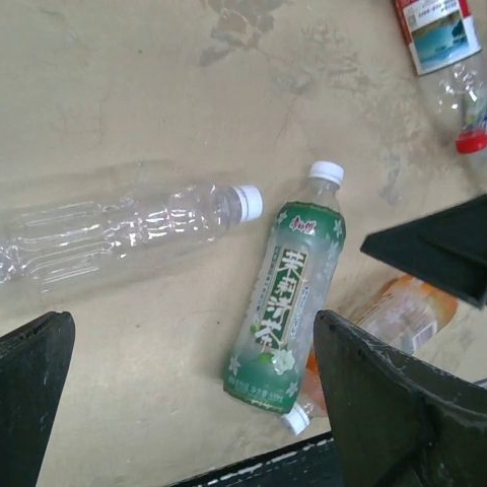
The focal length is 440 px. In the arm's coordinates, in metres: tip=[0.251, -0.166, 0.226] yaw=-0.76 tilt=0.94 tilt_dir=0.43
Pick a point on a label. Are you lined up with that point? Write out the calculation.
Label: pixel (436, 20)
Spot straight below the gripper: (79, 280)
Offset right in the image ≈ 0.333 m
Offset up in the image ≈ 0.253 m
Image right, in the arm's axes = (cos(yaw), sin(yaw)) = (cos(-0.76), sin(-0.76)) = (0.725, -0.689)
Image up, in the arm's axes = (-sin(yaw), cos(yaw)) = (0.689, 0.725)
Move = offset right * image right + offset up * image up = 0.333 * (0.725, -0.689) + 0.253 * (0.689, 0.725) = (0.416, -0.046) m
Goal = tip + move = (0.251, -0.166) + (0.416, -0.046) = (0.667, -0.212) m
Distance to move = sqrt(0.416^2 + (-0.046)^2) = 0.419 m
Lined up (within 0.02 m)? 0.419 >= 0.02, so no
